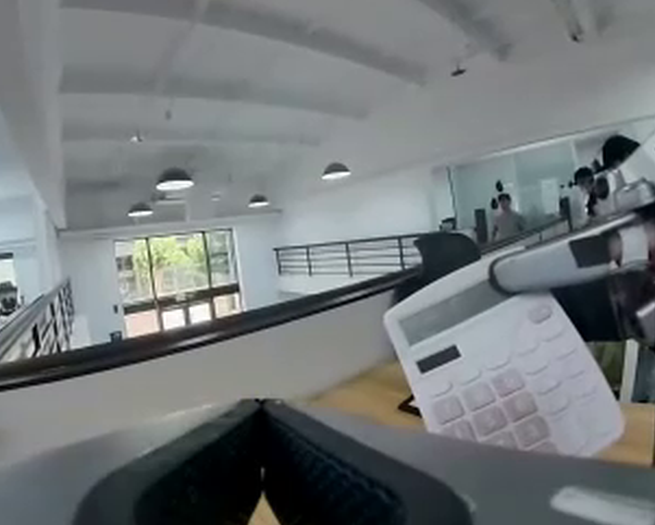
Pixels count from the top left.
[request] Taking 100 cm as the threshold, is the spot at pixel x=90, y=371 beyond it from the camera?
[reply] no
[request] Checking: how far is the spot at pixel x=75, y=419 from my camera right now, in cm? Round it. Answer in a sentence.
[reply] From the viewpoint of this photo, the spot at pixel x=75, y=419 is 54 cm away.
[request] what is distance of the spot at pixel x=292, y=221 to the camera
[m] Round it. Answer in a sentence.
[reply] From the lens, the spot at pixel x=292, y=221 is about 6.90 m away.
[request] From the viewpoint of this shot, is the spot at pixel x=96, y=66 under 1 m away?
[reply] no
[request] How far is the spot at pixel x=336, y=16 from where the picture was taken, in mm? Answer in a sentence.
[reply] The spot at pixel x=336, y=16 sits 3464 mm from the camera.
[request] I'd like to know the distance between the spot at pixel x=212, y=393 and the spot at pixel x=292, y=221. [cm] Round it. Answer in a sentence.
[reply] Taking depth into account, the spot at pixel x=212, y=393 and the spot at pixel x=292, y=221 are 628 cm apart.
